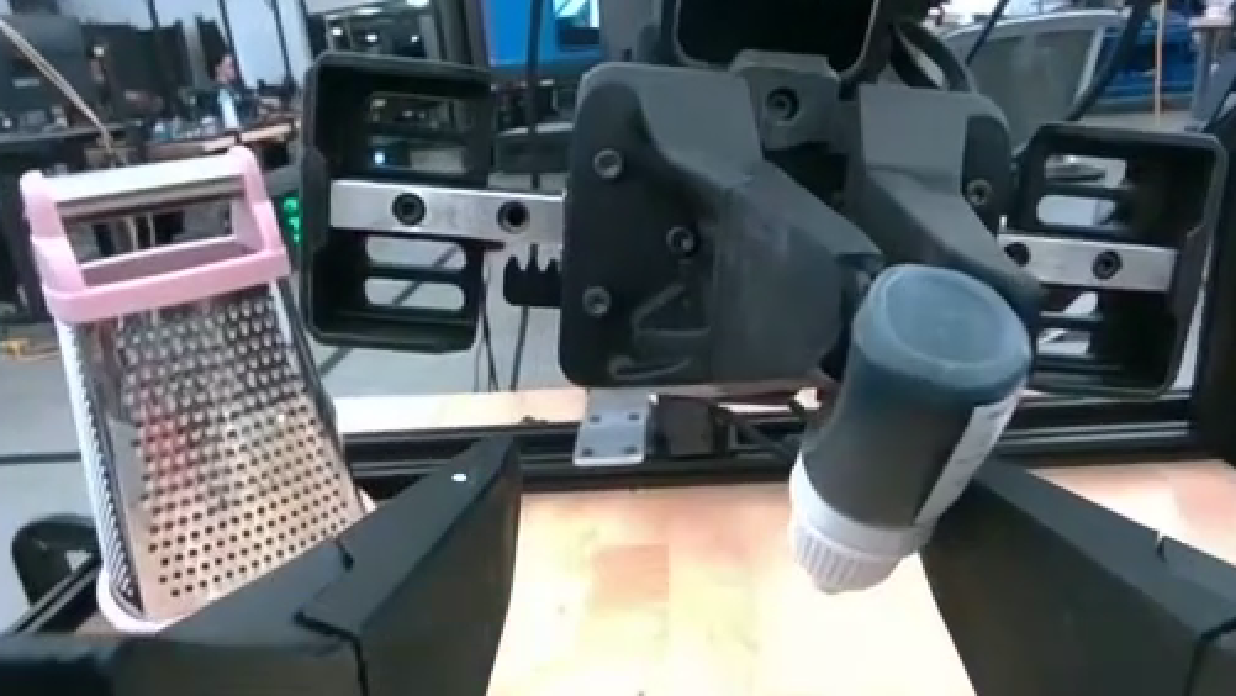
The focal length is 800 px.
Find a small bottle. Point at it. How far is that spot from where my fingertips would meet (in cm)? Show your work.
Where the fingertips would meet: pixel (709, 464), depth ~ 11.0 cm
Small bottle: pixel (904, 428), depth ~ 7.9 cm
Ahead = object depth - fingertip depth = 7.9 - 11.0 = -3.1 cm
Right of the fingertips ~ 1.6 cm
Down from the fingertips ~ -0.9 cm
Distance = sqrt(ahead**2 + right**2 + down**2) = sqrt((-3.1)**2 + 1.6**2 + (-0.9)**2) = 3.6 cm
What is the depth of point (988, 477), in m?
0.090
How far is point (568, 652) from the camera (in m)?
0.414
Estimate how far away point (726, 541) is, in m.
0.494
